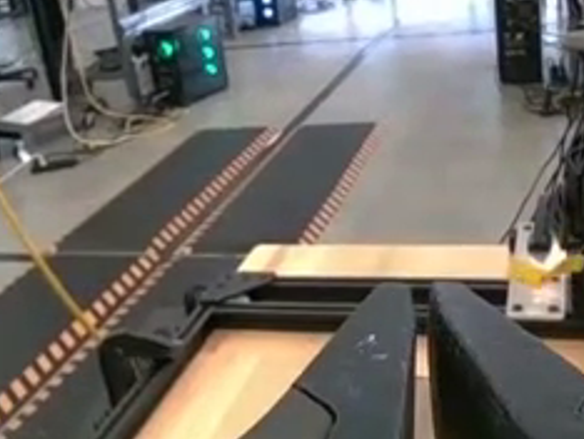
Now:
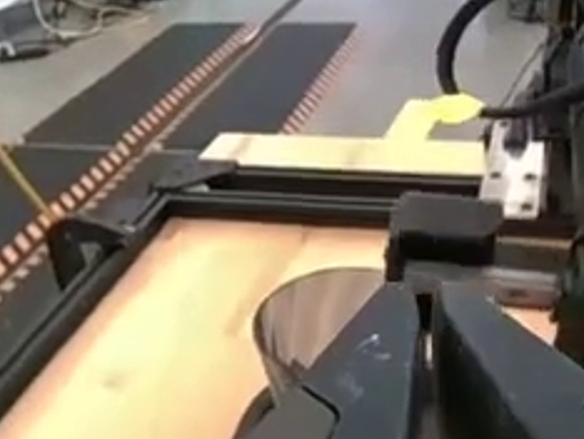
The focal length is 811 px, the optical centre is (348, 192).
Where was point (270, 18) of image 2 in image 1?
[292, 121]
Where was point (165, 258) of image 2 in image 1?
[211, 370]
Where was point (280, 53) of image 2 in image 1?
[303, 155]
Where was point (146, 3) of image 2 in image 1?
[171, 111]
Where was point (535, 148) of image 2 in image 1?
[558, 250]
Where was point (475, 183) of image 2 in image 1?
[502, 287]
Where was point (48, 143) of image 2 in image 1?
[80, 250]
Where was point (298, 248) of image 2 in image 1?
hidden
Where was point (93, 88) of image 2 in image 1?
[122, 195]
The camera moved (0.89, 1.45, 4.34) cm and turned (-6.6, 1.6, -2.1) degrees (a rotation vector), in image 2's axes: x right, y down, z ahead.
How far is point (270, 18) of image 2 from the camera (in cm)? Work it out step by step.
Match in image 1: (292, 121)
Lens distortion: small
Without the rotation = (292, 121) rotated by (6.6, -1.6, 2.1) degrees = (272, 23)
Shift in y = 23 - 18 = 5 px, too small to triangulate
Depth by eye ≈ 424.6 cm
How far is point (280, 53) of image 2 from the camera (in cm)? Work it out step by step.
Match in image 1: (303, 155)
Lens distortion: small
Without the rotation = (303, 155) rotated by (6.6, -1.6, 2.1) degrees = (283, 58)
Shift in y = 58 - 53 = 5 px, too small to triangulate
Depth by eye ≈ 376.8 cm
